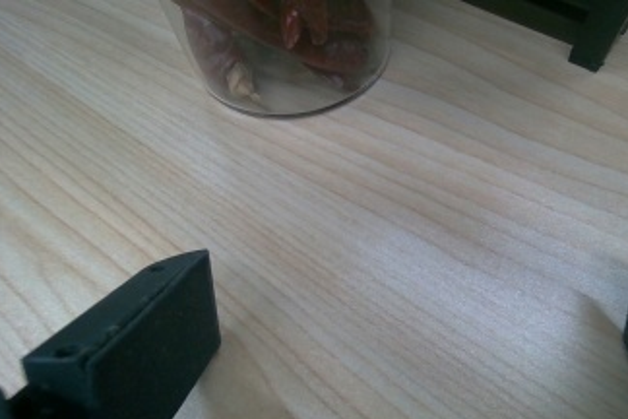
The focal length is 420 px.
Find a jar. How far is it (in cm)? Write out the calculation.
Pixel: (289, 55)
Endpoints: (190, 58), (386, 58)
Apparent span = 386 - 190 = 196 px
True span ~ 5.6 cm
Depth = focal length * true span / apparent span = 420 * 5.6 / 196 = 12.0 cm
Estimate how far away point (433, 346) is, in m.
0.095
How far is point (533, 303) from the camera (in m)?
0.099
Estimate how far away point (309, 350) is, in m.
0.095
